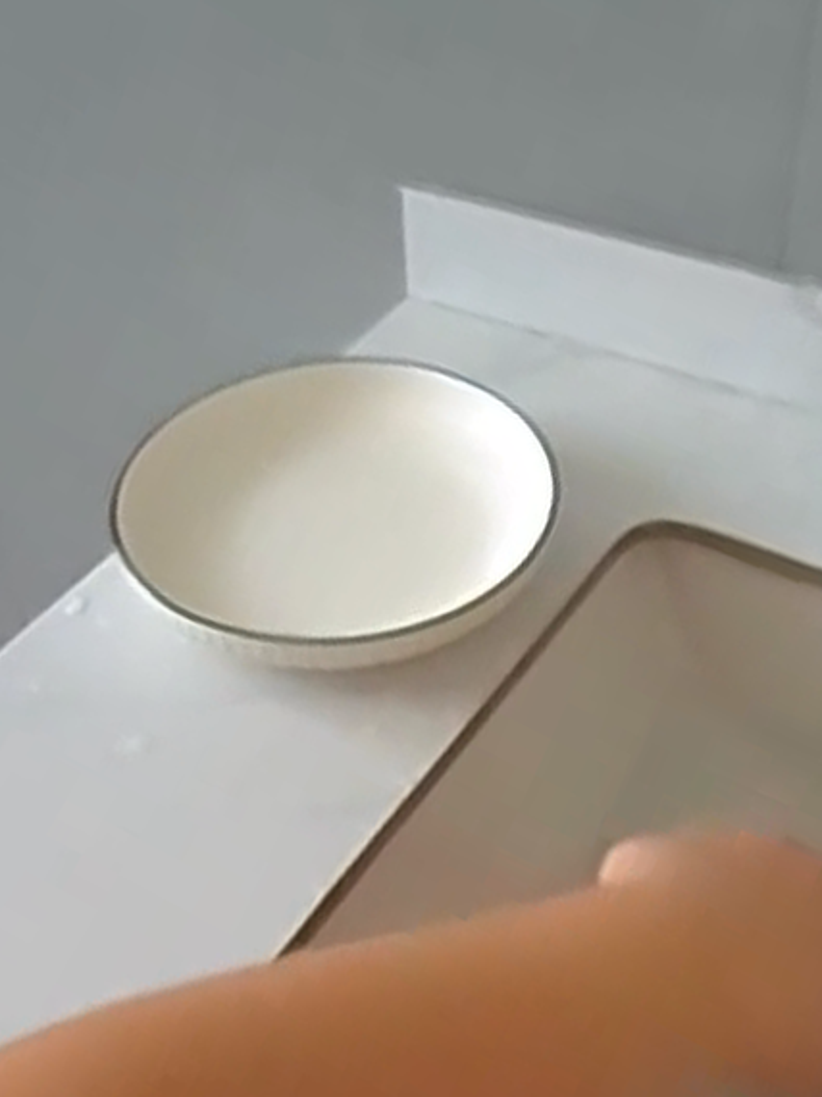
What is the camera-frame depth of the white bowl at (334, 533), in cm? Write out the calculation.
Opposite edges: (109, 513), (556, 513)
Real size parallel to the image plane: about 18.0 cm
Apparent size = 556 - 109 = 447 px
Focal length: about 1520 px
Depth = focal length * real size / apparent size = 1520 * 18.0 / 447 = 61.2 cm
